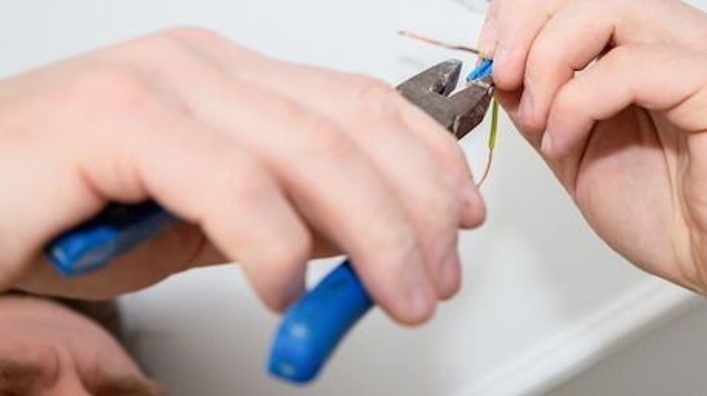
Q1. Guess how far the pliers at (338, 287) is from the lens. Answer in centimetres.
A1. 37.9 cm

